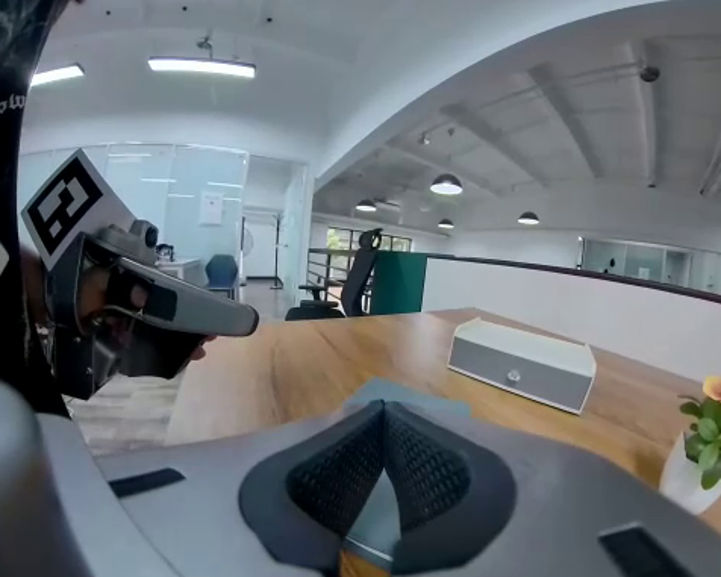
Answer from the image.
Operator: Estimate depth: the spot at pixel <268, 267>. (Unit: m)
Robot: 5.12
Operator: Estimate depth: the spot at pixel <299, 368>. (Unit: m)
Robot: 0.38
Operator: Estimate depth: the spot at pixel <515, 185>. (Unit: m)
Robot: 4.74
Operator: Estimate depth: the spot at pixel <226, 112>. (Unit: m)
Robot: 2.77
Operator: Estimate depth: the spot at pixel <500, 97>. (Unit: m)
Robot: 2.38
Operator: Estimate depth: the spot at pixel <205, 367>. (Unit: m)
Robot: 0.34
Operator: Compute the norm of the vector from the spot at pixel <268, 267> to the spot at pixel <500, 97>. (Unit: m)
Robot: 5.42
